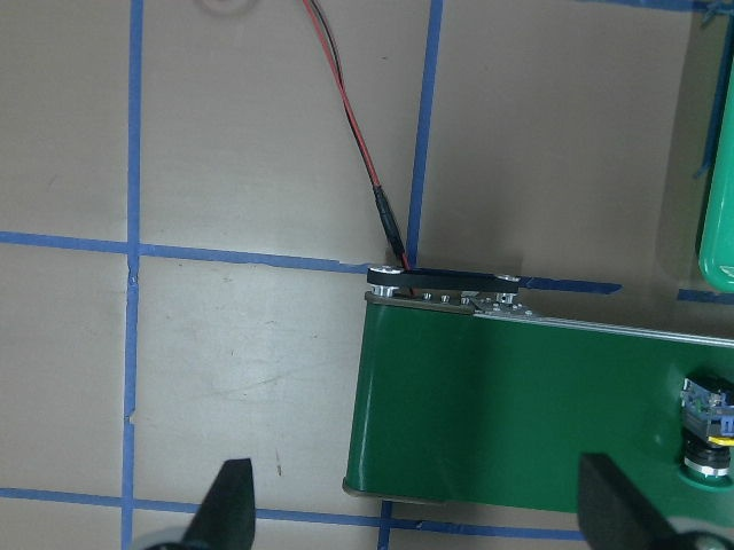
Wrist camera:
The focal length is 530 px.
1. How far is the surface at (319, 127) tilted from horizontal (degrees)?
0
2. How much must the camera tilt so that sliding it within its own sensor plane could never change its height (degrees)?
8
